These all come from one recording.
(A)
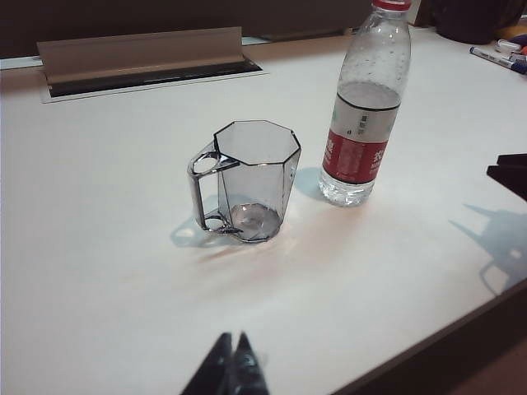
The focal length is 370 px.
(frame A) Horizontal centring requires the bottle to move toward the left.
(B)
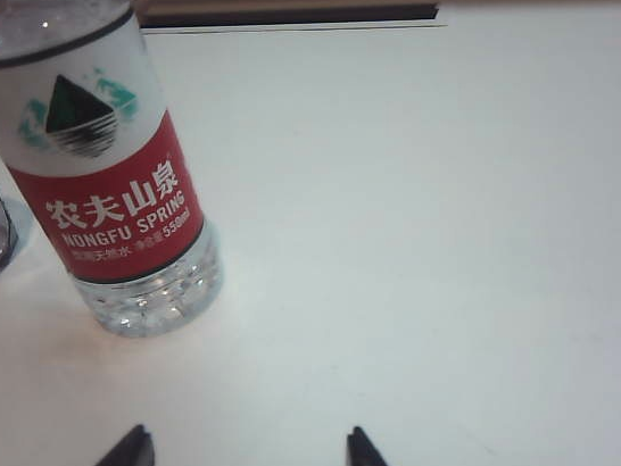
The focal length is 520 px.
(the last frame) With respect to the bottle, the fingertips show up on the right side of the frame.
